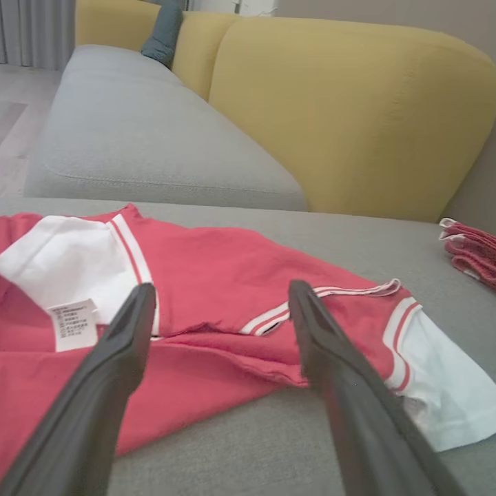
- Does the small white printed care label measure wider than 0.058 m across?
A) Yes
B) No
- B
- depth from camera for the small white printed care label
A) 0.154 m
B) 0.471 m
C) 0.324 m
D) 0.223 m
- D
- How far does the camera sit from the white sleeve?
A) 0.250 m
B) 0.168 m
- A
